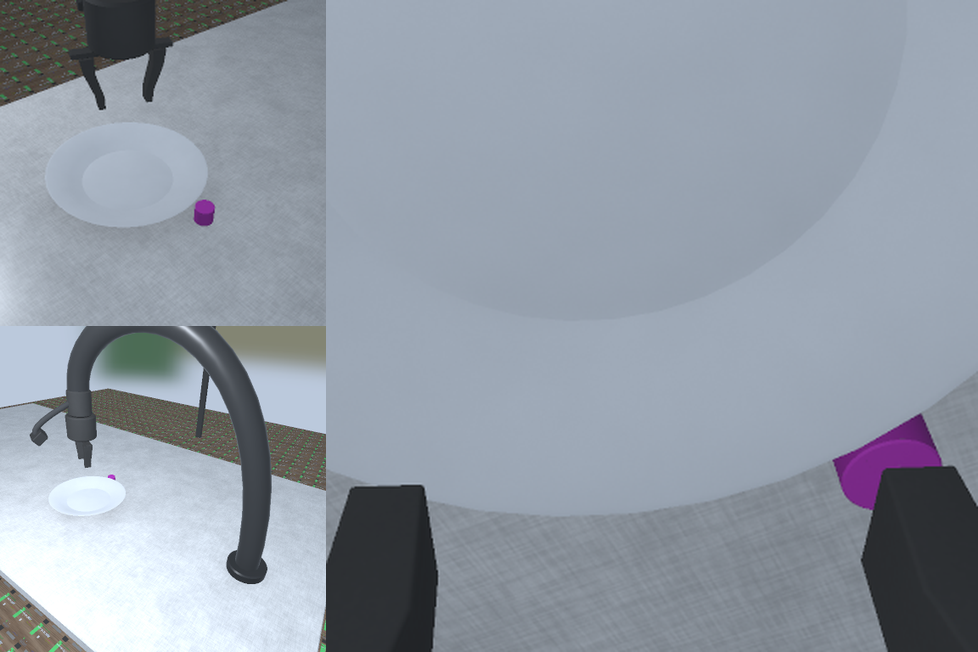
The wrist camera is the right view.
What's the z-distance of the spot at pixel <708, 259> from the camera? 0.262 meters or so.
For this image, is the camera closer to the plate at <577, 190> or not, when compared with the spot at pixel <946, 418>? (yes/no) yes
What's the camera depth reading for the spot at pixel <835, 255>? It's about 0.261 meters away.
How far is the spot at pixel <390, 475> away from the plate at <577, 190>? I get 0.086 meters.
